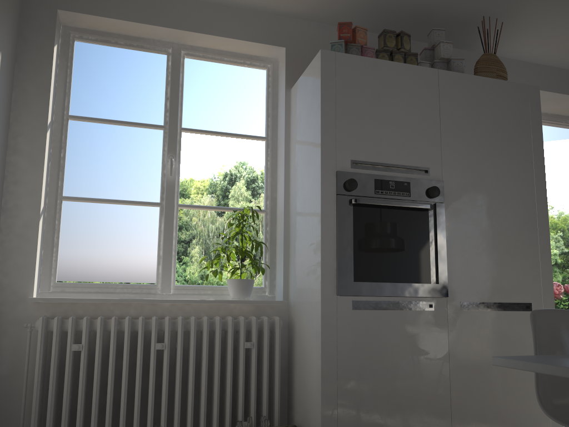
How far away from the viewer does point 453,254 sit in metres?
2.56

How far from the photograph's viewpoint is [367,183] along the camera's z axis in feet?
8.07

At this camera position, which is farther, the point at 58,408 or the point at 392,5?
the point at 392,5

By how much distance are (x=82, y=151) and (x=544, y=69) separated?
3.24 m

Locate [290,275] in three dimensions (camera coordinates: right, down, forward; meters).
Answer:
(0.03, 0.24, 2.79)

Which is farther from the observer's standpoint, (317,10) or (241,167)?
(241,167)

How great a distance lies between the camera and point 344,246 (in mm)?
2376

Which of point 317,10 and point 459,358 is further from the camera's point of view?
point 317,10

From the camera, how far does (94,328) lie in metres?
2.39

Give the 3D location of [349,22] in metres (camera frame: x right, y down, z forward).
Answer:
(0.35, -1.13, 2.64)

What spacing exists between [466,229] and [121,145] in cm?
198

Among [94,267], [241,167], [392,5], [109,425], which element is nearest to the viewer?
[109,425]

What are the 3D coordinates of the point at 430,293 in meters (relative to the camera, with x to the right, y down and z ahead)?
(0.74, 0.30, 2.48)

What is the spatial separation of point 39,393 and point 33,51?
173 cm

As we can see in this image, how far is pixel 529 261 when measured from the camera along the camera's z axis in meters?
2.70

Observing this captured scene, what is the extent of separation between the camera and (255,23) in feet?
9.78

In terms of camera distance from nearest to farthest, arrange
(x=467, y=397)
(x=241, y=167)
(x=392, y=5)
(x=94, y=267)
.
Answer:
1. (x=467, y=397)
2. (x=94, y=267)
3. (x=392, y=5)
4. (x=241, y=167)

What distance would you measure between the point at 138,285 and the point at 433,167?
1.73 metres

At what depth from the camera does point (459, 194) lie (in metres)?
2.63

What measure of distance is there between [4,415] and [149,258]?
1.02 metres

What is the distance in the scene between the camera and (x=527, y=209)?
9.00 ft

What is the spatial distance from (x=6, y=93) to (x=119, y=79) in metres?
0.65

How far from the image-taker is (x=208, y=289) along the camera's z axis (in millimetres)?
2845
